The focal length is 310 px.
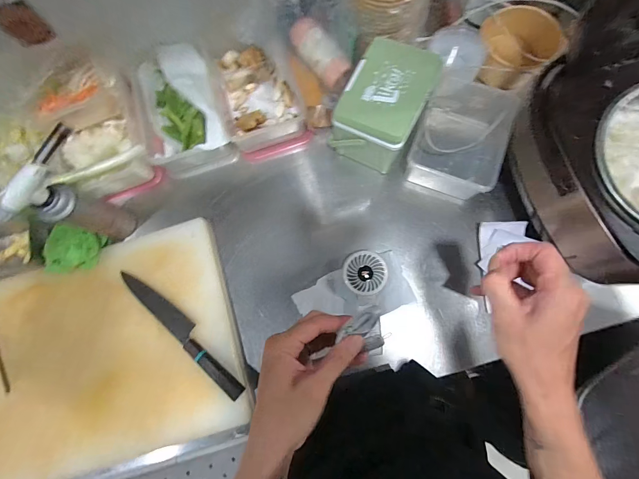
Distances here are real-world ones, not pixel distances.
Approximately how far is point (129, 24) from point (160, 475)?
1600 mm

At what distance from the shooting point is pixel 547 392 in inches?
10.61

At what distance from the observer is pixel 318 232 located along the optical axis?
0.634 m

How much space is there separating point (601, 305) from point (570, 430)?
0.432m

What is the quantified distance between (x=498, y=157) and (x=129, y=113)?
0.710 metres

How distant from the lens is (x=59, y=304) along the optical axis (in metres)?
0.609

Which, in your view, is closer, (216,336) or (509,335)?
(509,335)

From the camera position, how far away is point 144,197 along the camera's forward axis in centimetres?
65.7

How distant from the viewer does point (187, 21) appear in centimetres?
65.0

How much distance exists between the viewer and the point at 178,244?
0.625 meters

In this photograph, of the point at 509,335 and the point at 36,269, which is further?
the point at 36,269

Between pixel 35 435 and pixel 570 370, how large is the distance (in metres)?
0.829

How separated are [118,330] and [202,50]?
57.3cm

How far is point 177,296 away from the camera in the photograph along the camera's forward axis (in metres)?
0.603

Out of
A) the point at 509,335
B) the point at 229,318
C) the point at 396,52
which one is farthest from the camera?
the point at 229,318

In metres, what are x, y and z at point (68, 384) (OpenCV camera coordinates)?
(-0.467, 0.270, 0.586)

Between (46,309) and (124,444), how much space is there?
0.975 feet

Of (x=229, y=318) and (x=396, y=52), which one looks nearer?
(x=396, y=52)

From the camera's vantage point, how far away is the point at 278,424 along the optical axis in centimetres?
26.3

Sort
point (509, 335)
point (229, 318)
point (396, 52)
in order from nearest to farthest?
1. point (509, 335)
2. point (396, 52)
3. point (229, 318)

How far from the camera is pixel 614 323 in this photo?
55.9 cm

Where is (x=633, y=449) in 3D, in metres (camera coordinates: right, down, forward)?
(0.478, 0.321, 0.480)

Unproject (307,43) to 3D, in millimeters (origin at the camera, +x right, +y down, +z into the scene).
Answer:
(-23, -359, 574)
